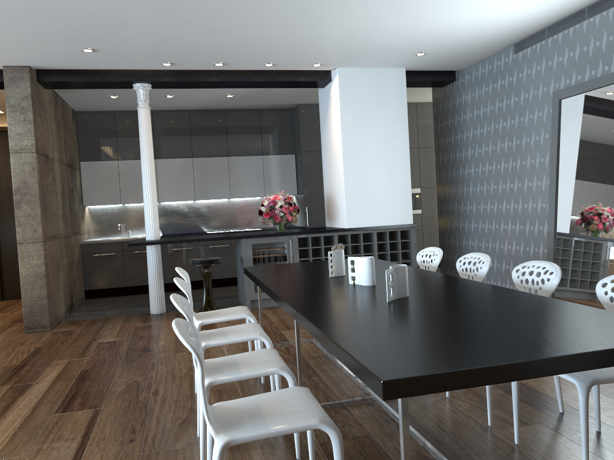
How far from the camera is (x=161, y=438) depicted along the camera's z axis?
9.72 feet

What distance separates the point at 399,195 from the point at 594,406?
14.8 ft

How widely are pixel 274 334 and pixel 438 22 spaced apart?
11.5ft

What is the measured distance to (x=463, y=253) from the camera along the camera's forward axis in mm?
7602

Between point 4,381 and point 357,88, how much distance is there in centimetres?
504

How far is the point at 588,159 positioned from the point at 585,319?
351 centimetres

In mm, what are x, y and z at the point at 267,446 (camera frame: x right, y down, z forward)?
(-206, 1134, 2783)

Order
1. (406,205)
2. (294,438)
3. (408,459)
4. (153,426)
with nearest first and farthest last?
1. (408,459)
2. (294,438)
3. (153,426)
4. (406,205)

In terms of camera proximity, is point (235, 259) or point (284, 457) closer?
point (284, 457)

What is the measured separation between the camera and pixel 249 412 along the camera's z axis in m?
2.12

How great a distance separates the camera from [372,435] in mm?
2839

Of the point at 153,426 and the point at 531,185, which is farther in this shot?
the point at 531,185

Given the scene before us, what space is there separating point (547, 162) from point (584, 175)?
68 centimetres

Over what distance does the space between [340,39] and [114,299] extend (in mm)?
5139

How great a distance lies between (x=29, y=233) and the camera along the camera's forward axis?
19.6 feet

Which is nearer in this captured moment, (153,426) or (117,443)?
(117,443)

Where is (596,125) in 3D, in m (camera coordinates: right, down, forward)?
(2.71, -0.98, 4.97)

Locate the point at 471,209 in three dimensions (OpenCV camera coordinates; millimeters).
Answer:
(2261, -276, 7305)

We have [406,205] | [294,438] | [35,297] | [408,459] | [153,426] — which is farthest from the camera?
[406,205]

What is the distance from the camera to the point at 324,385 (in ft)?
12.1

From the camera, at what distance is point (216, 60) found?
20.2ft

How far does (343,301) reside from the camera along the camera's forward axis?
2802 mm

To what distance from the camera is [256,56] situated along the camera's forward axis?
20.0 ft
